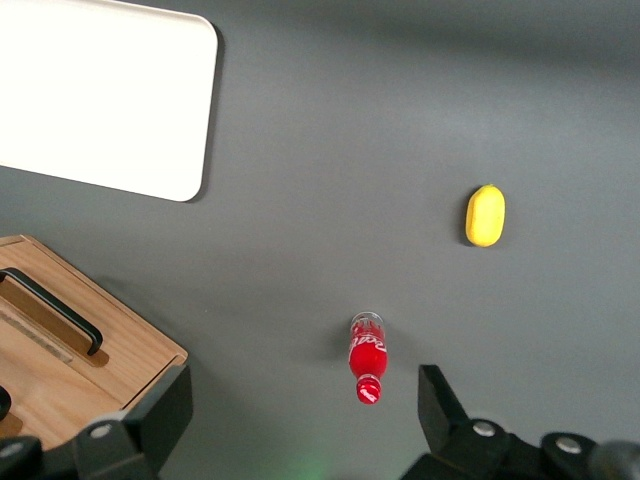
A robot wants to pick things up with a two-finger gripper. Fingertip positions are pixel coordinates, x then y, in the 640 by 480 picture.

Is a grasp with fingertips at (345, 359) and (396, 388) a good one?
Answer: Yes

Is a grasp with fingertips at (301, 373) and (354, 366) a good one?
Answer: No

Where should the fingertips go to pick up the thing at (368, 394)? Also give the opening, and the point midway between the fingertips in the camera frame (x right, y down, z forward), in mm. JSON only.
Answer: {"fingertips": [[347, 374], [388, 373]], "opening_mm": 49, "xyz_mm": [52, 162, 464]}

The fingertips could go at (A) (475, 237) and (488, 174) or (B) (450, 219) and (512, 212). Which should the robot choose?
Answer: B

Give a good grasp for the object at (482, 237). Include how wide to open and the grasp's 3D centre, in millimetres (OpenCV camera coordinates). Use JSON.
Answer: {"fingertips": [[457, 225], [505, 205]], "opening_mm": 72, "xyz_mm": [224, -36, 549]}

